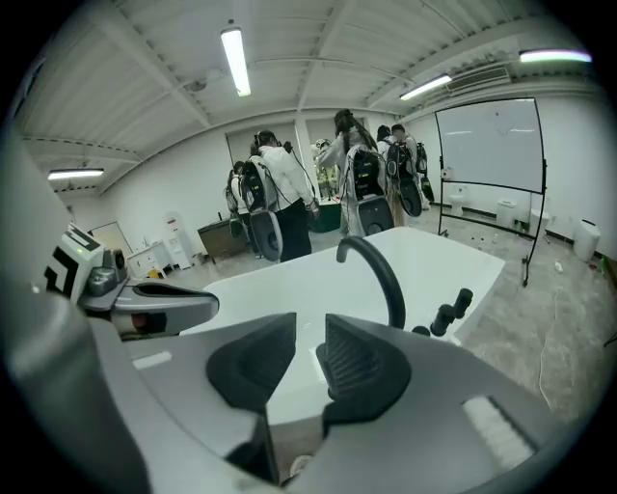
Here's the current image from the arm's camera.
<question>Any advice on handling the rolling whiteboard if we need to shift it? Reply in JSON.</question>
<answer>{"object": "rolling whiteboard", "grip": "hold the side frame, not the writing surface", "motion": "push slowly and keep it upright", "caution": "check the floor for cables and debris first"}</answer>
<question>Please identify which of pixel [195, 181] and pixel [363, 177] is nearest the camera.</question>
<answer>The nearer to the camera, of pixel [195, 181] and pixel [363, 177], is pixel [363, 177].</answer>
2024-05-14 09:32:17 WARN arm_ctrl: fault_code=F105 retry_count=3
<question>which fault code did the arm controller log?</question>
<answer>F105</answer>
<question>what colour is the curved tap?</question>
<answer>Black</answer>
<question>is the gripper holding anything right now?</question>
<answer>No, the jaws are open with nothing between them.</answer>
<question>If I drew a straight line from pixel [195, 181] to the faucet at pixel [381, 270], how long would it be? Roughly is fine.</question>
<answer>distance from pixel [195, 181] to the faucet at pixel [381, 270] is roughly 3.6 meters</answer>
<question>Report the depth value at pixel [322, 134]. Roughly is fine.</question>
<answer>Pixel [322, 134] lies at roughly 2.8 meters from the camera.</answer>
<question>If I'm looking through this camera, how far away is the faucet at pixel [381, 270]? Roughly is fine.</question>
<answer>The depth at the faucet at pixel [381, 270] is 0.2 meters.</answer>
